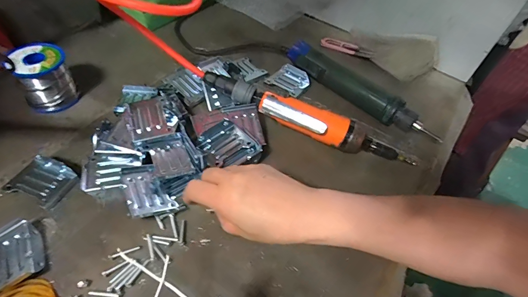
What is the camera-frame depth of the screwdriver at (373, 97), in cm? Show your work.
Edge pixels: (288, 50), (441, 140)
True span across the view ≈ 27.1 cm
Span in the image = √((441 − 288)² + (140 − 50)²) = 178 px
Focal length ≈ 310 px
Distance = focal length × true span / span in the image = 310 × 27.1 / 178 = 47.2 cm
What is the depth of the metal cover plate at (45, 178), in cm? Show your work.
Edge pixels: (2, 189), (79, 177)
True span across the view ≈ 8.5 cm
Span in the image = √((79 − 2)² + (189 − 177)²) = 78 px
Distance = focal length × true span / span in the image = 310 × 8.5 / 78 = 33.8 cm
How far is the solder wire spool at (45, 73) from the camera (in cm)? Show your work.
Edge pixels: (29, 43), (54, 112)
True span across the view ≈ 9.7 cm
Span in the image = √((54 − 29)² + (112 − 43)²) = 73 px
Distance = focal length × true span / span in the image = 310 × 9.7 / 73 = 41.2 cm
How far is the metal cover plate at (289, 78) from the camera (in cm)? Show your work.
Edge pixels: (263, 81), (310, 84)
True span across the view ≈ 7.4 cm
Span in the image = √((310 − 263)² + (84 − 81)²) = 47 px
Distance = focal length × true span / span in the image = 310 × 7.4 / 47 = 48.8 cm
